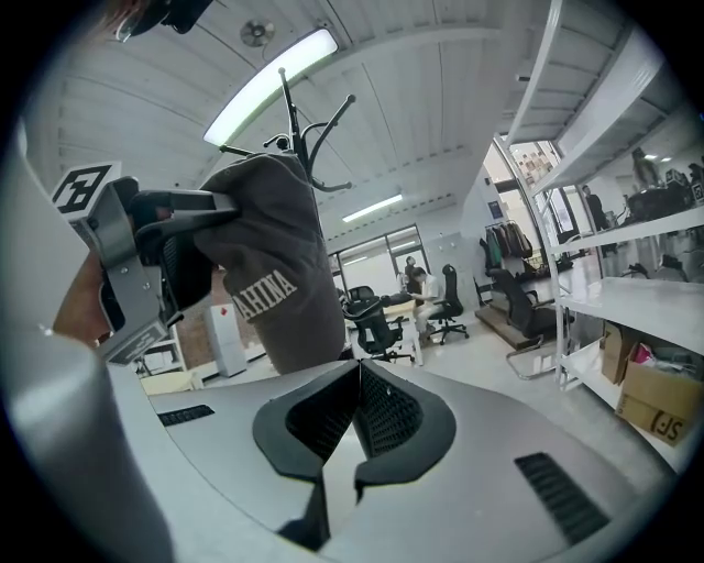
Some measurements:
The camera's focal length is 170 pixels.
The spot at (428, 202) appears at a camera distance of 374.8 cm.
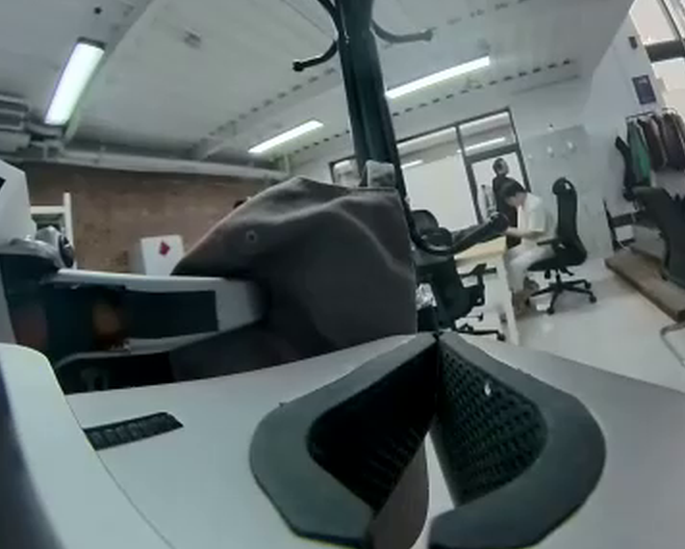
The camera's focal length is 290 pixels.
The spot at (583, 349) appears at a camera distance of 143.2 cm.
